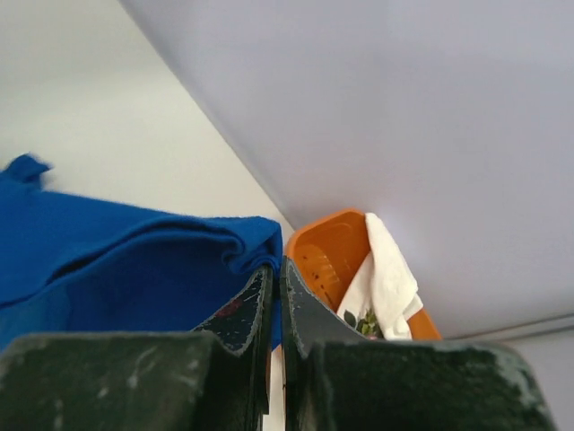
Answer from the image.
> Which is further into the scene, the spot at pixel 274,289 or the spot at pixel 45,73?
spot at pixel 45,73
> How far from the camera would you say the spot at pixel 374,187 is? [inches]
26.8
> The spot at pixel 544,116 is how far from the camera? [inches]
19.6
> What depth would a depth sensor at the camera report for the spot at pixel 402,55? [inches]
21.7
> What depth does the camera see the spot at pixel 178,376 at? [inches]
1.3
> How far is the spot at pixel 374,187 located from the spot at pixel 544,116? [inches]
11.2
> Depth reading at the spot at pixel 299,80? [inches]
25.9
